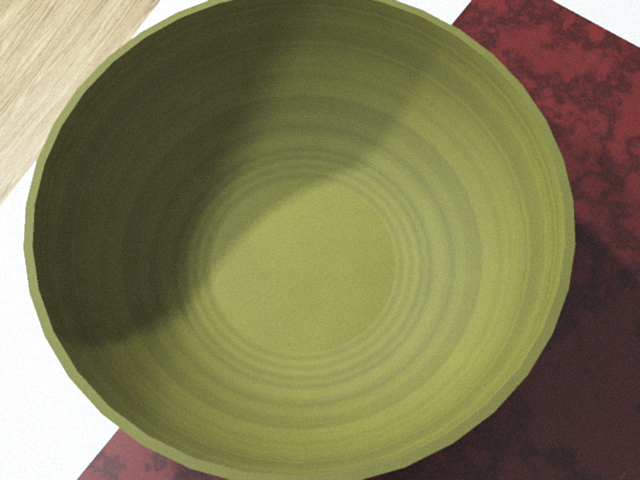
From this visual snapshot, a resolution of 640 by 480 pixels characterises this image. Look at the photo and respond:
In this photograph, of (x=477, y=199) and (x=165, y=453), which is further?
(x=477, y=199)

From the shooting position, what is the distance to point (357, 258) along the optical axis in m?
0.306

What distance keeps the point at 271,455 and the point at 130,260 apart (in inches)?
3.59

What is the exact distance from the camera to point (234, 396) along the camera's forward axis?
0.277m

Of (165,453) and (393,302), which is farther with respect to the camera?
(393,302)

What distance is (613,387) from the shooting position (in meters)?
0.290

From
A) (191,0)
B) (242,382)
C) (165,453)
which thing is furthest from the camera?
(191,0)

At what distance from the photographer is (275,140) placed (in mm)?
321

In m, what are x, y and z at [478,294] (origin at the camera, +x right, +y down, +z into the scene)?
(0.056, 0.019, 0.284)

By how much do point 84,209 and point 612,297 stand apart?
198 mm

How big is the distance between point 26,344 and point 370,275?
0.429 ft

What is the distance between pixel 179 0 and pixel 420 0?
0.108 metres

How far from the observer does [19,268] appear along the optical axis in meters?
0.310

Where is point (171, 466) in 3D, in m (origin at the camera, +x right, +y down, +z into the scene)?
(-0.052, 0.079, 0.280)

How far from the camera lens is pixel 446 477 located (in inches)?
10.96

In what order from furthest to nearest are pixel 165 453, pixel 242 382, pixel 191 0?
pixel 191 0
pixel 242 382
pixel 165 453

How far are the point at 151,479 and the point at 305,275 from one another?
0.299 feet

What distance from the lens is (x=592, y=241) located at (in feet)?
1.026

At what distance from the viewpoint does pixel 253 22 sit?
0.299m

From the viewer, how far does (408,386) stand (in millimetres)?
274

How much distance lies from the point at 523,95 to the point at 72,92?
91.9cm

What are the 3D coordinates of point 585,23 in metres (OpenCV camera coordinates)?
(0.117, -0.096, 0.354)

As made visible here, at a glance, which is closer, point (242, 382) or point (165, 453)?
point (165, 453)
